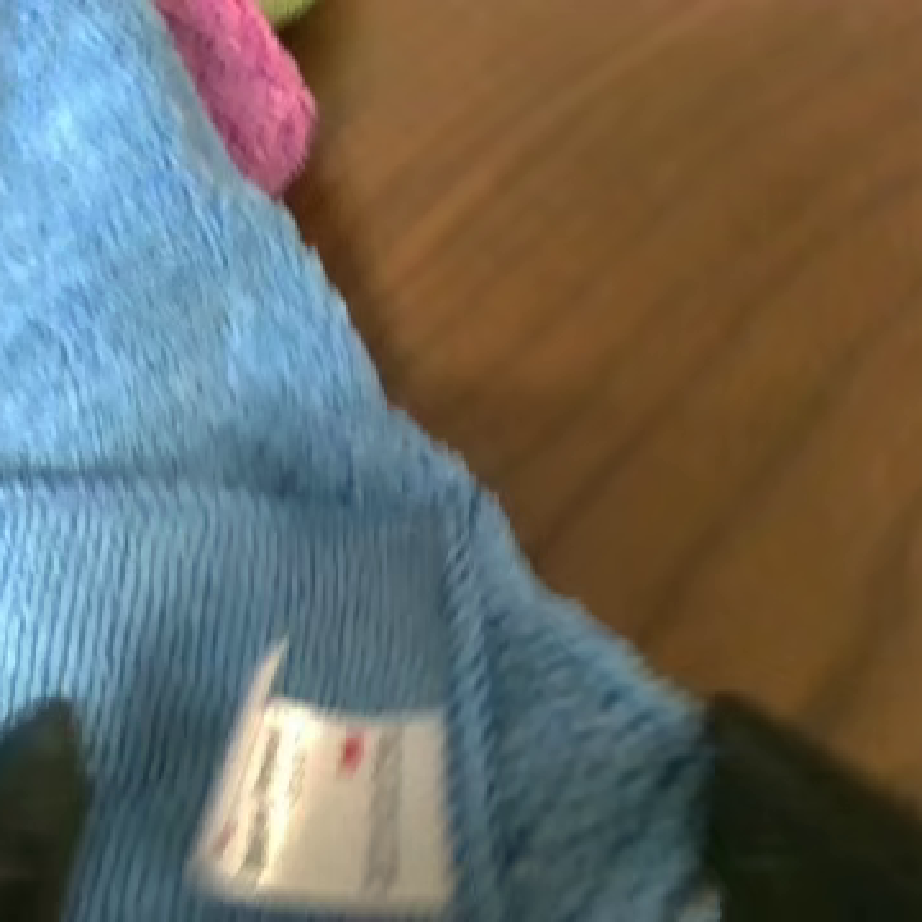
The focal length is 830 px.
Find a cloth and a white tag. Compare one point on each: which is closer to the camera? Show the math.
Cloth: pixel (3, 464), depth ≈ 11.3 cm
White tag: pixel (321, 836), depth ≈ 9.0 cm
Depths: 9.0 < 11.3
Closer to the camera: white tag
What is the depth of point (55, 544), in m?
0.106
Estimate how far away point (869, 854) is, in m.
0.063
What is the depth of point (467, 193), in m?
0.154
